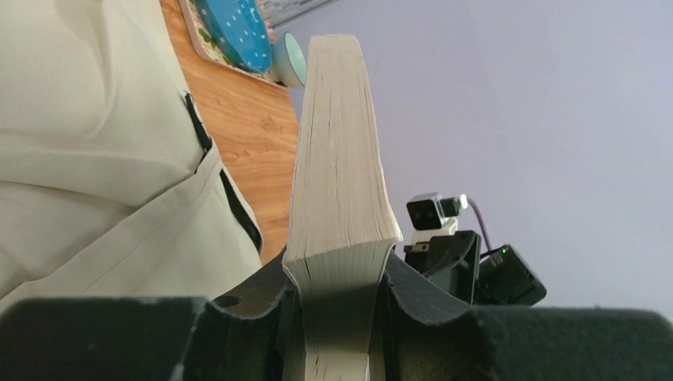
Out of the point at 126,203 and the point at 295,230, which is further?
the point at 126,203

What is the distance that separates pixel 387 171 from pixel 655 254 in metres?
0.538

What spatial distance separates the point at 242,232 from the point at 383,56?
1.795 feet

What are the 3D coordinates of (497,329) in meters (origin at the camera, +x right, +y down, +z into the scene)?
(0.015, 0.013, 0.033)

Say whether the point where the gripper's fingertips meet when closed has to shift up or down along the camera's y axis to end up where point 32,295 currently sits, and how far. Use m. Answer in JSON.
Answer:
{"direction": "down", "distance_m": 0.029}

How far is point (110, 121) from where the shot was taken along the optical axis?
204 mm

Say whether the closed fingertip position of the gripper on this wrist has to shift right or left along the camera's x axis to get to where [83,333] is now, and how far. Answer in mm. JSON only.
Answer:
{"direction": "left", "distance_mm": 22}

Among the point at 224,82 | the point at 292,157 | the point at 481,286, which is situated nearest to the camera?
the point at 481,286

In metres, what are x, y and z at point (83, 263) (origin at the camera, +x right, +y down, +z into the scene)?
(-0.136, 0.037, 0.178)

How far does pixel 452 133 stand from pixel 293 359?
2.353 ft

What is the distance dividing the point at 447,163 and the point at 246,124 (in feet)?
1.407

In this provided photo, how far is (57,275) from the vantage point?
0.164m

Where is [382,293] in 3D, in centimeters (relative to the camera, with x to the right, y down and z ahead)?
(1.0, 2.6, 8.8)

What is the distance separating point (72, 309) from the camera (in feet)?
0.107

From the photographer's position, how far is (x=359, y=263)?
8.5cm

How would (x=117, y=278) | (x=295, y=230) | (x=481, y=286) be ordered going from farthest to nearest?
(x=481, y=286) → (x=117, y=278) → (x=295, y=230)

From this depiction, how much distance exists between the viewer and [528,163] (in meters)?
0.699

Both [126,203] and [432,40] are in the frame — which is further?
[432,40]

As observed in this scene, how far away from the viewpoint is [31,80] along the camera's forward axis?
0.560 ft

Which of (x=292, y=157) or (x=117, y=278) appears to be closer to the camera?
(x=117, y=278)

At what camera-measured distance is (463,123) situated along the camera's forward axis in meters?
0.726

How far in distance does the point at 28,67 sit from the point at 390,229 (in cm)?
20.5

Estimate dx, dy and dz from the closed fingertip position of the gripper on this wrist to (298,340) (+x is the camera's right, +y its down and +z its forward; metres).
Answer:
(-0.010, 0.020, -0.061)

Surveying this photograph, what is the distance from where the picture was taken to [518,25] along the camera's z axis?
2.251 ft

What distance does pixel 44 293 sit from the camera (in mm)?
158

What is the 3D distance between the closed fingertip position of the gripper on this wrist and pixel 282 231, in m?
0.419

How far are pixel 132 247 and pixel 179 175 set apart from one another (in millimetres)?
66
